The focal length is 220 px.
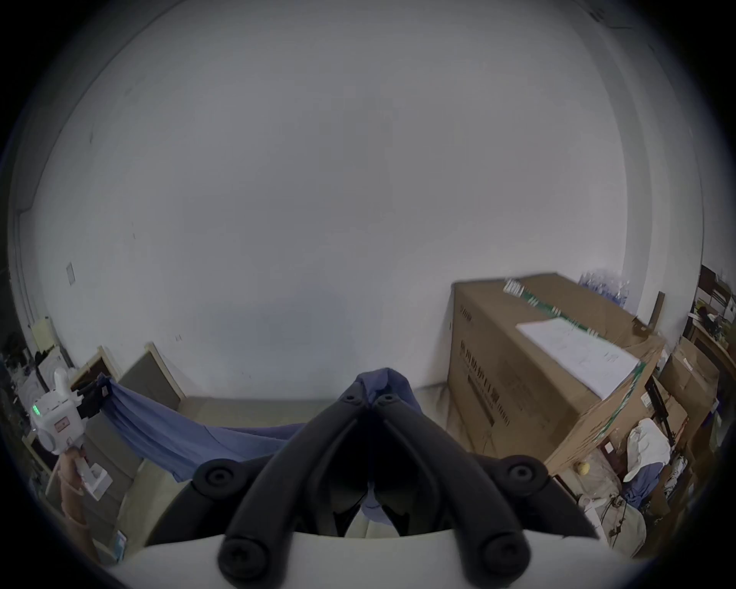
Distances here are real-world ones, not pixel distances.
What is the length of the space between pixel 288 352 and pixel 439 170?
87.1 cm

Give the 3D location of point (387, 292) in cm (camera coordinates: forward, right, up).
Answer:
(75.7, 7.0, 1.1)

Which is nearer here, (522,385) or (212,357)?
(522,385)

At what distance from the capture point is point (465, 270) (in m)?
0.742

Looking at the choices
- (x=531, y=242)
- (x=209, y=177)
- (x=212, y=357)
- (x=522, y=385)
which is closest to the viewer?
(x=522, y=385)

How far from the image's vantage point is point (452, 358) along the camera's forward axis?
86.4cm

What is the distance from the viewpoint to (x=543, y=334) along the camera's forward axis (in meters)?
0.401

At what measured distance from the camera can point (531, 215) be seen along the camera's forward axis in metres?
0.665

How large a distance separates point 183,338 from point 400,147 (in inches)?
47.31

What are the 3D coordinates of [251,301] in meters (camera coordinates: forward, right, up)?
(0.741, -0.433, -0.026)

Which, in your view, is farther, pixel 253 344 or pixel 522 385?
pixel 253 344

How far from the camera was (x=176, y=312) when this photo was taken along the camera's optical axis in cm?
73.7

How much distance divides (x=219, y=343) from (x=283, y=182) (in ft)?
2.355

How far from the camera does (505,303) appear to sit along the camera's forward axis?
57.4cm

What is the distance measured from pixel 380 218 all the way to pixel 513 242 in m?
0.528

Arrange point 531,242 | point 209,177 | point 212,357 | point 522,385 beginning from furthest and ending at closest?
point 212,357
point 531,242
point 209,177
point 522,385

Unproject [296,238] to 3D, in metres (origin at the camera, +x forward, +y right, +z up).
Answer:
(0.668, -0.232, 0.184)

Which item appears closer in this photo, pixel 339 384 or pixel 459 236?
pixel 459 236

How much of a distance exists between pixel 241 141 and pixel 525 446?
45.81 inches

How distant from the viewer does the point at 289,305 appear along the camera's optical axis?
754 mm

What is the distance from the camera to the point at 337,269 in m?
0.717

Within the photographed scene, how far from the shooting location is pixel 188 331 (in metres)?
0.775

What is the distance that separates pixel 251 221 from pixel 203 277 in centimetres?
31.1
